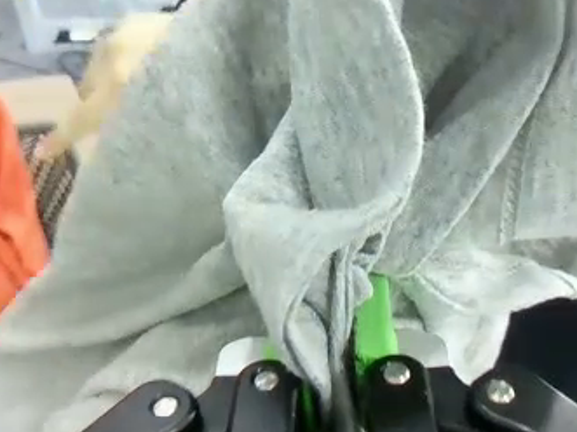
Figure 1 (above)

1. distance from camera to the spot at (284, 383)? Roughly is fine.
Its depth is about 11 centimeters.
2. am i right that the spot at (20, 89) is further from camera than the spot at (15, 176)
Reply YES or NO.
YES
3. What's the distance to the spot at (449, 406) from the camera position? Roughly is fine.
Estimated at 10 centimeters.
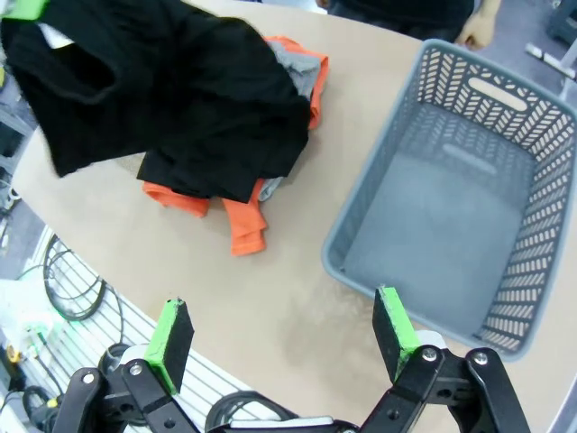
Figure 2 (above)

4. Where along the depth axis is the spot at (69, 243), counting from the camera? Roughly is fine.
The spot at (69, 243) sits about 52 centimeters away.
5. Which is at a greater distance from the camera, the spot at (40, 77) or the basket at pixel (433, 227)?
The basket at pixel (433, 227) is farther.
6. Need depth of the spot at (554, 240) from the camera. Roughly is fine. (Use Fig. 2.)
Depth: 26 centimeters.
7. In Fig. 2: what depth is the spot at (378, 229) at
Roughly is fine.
Maybe 41 centimeters.
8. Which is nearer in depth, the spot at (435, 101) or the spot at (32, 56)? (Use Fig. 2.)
Should be the spot at (32, 56).
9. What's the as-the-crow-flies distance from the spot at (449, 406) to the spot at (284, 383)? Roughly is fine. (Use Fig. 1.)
3 centimeters
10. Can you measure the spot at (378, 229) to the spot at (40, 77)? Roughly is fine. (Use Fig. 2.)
Estimated: 39 centimeters.
